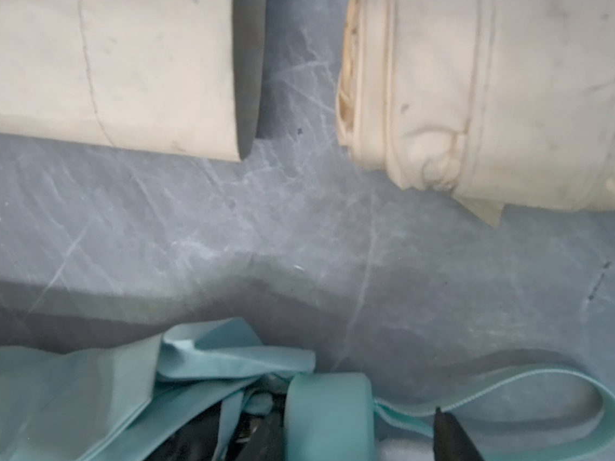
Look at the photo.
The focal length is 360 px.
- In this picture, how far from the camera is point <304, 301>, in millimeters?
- 122 millimeters
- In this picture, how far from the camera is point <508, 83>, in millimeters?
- 66 millimeters
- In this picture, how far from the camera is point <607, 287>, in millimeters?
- 101 millimeters
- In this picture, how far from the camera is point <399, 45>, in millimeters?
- 68 millimeters
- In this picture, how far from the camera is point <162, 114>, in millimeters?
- 101 millimeters
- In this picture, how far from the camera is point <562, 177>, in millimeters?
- 71 millimeters
